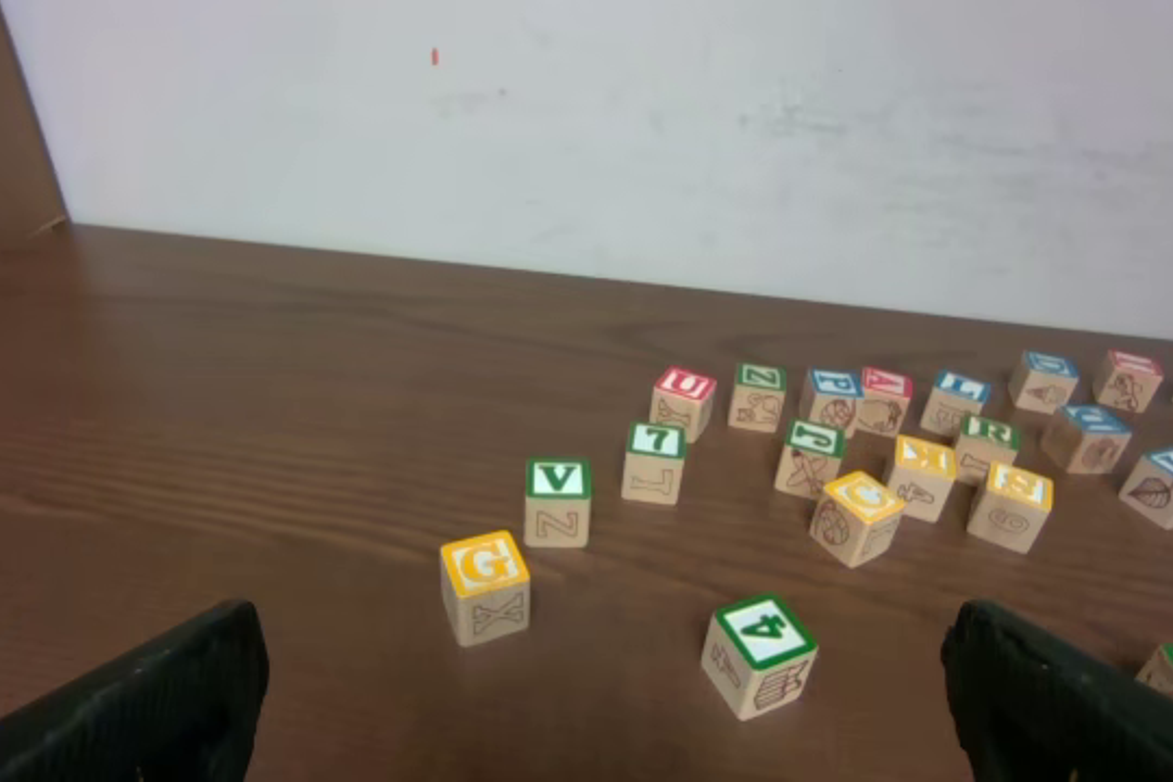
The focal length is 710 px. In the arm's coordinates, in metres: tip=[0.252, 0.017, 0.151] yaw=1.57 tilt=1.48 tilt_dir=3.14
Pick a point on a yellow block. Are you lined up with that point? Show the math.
Yellow block: pixel (487, 565)
Going straight down, the gripper lands: below the picture
Error right in the picture ≈ -0.034 m
Error up in the picture ≈ 0.145 m
Picture right, in the arm's axes = (cos(yaw), sin(yaw)) = (cos(1.57), sin(1.57)) = (0.001, 1.000)
Picture up, in the arm's axes = (-sin(yaw), cos(yaw)) = (-1.000, 0.001)
Move = error right · picture right + error up · picture up = -0.034 · (0.001, 1.000) + 0.145 · (-1.000, 0.001) = (-0.145, -0.034) m
Target = tip + move = (0.252, 0.017) + (-0.145, -0.034) = (0.107, -0.017) m
Distance to move = √((-0.145)² + (-0.034)²) = 0.149 m
Lined up (within 0.02 m)? 0.149 ≥ 0.02, so no
